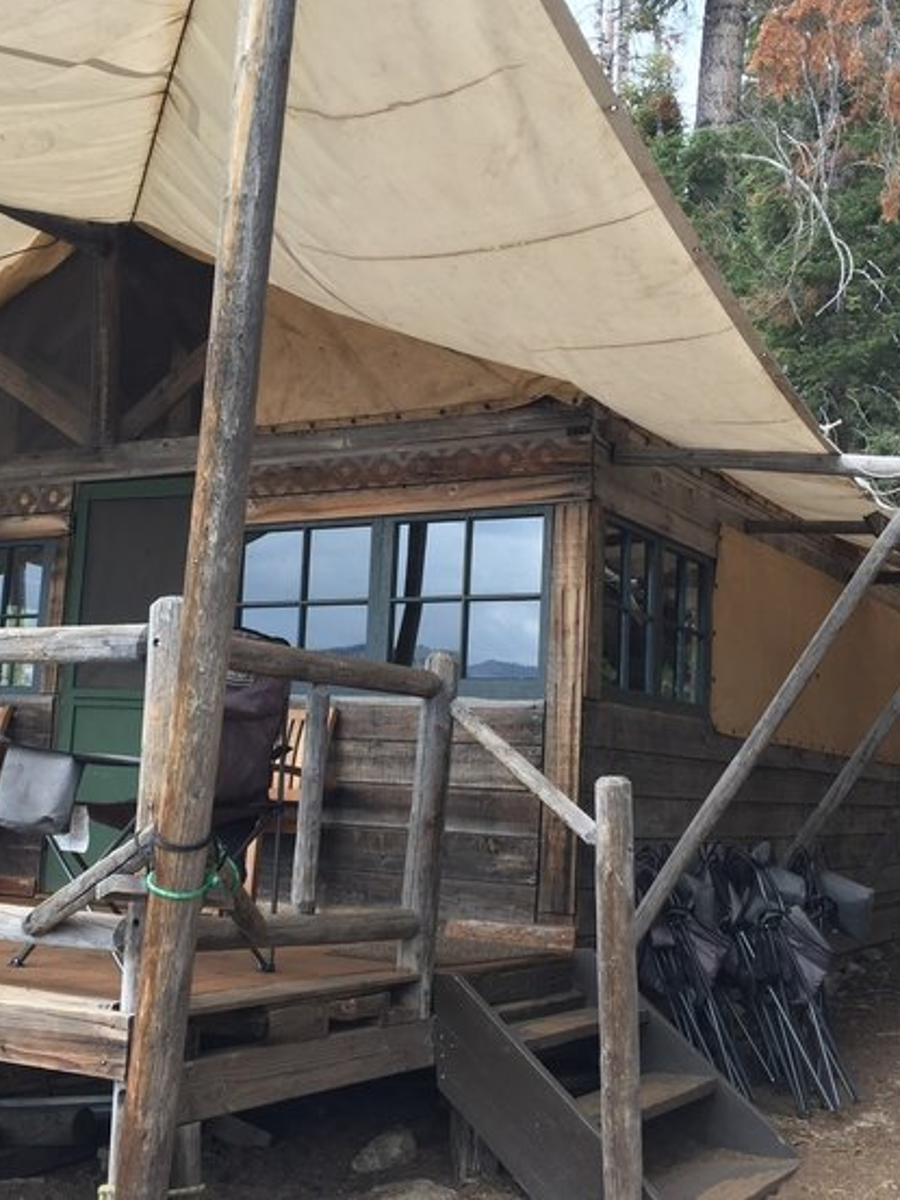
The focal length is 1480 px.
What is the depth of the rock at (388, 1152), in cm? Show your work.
Endpoints: (351, 1161), (417, 1144)
True size ≈ 22.2 cm
Apparent size = √((417 − 351)² + (1161 − 1144)²) = 68 px
Depth = focal length × true size ÷ apparent size = 1480 × 22.2 ÷ 68 = 483.2 cm
